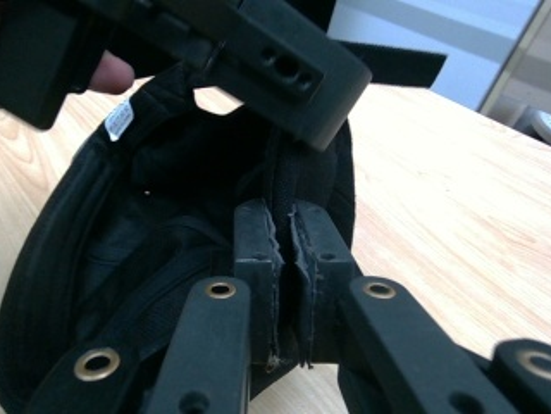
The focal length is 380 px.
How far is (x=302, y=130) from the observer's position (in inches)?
2.90

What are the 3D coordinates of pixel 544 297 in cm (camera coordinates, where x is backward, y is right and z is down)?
(-26.7, 18.1, 6.1)

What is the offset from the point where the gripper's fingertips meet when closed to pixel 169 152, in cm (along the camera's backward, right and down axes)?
(-5.0, -4.6, -3.1)

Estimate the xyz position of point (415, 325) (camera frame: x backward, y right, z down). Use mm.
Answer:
(-61, 22, 19)

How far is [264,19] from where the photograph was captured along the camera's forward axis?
6.4 cm

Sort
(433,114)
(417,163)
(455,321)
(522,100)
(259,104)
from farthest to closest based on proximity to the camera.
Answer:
(522,100) → (433,114) → (417,163) → (455,321) → (259,104)

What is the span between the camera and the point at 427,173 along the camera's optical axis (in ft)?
1.184

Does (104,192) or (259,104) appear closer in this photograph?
(259,104)

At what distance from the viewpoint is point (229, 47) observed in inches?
2.43

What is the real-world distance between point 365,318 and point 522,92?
1.458m

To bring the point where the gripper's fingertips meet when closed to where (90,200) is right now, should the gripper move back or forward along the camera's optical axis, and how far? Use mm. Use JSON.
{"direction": "forward", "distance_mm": 35}

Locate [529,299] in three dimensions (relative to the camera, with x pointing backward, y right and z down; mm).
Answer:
(-263, 168, 61)

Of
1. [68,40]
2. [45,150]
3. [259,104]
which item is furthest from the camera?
[45,150]

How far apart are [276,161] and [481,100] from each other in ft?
4.599

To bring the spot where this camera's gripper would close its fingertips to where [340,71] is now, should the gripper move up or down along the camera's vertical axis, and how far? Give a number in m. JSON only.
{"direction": "up", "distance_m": 0.032}

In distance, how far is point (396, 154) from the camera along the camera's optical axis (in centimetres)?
37.7

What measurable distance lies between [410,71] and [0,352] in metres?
0.208

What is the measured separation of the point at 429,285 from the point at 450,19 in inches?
50.14

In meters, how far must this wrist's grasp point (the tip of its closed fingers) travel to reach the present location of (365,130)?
0.321

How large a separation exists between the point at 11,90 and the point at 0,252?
163 millimetres

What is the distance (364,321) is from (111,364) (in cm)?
4.0

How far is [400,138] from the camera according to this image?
40.2cm

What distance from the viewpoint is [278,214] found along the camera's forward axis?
9.9 centimetres

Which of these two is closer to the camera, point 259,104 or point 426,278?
point 259,104

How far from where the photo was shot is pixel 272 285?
0.253 feet

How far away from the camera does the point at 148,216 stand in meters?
0.158

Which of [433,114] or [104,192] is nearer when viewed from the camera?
[104,192]
